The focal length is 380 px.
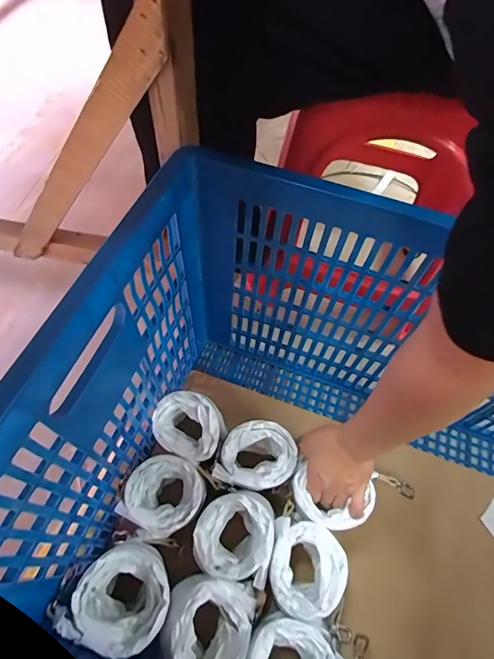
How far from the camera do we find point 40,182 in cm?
94.7

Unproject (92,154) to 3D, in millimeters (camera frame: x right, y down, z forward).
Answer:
(-169, -192, 407)

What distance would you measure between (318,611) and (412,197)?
917 mm

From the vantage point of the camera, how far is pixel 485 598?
0.54 meters

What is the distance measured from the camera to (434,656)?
505 mm

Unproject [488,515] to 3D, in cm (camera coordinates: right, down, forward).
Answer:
(36.9, 28.3, 59.9)

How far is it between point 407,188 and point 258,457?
0.80 m

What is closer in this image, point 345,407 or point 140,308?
point 140,308

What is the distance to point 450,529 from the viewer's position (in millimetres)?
595

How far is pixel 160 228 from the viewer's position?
375 millimetres

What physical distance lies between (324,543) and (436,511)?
0.798 ft

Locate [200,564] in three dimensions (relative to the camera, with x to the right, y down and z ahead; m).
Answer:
(-0.057, 0.287, 0.480)

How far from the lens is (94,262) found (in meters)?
0.31

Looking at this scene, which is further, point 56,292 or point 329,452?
point 56,292

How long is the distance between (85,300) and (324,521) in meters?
0.39

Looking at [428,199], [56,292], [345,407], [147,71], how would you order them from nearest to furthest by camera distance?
[147,71], [345,407], [56,292], [428,199]

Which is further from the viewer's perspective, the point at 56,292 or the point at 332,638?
the point at 56,292

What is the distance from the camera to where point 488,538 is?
58.2cm

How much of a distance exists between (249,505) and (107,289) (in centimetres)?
32.7

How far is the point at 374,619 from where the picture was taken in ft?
1.78

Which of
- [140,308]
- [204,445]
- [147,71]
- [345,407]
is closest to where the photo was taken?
[147,71]

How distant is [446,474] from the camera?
2.090 ft

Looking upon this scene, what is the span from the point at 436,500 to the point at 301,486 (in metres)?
0.26
